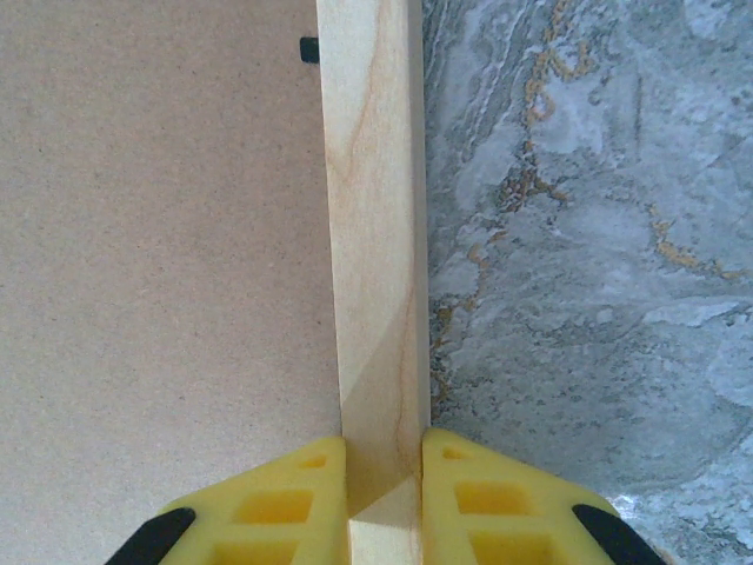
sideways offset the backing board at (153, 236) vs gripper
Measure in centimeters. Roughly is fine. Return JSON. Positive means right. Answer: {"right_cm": -5}
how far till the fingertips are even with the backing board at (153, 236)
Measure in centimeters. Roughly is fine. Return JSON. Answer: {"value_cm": 3}
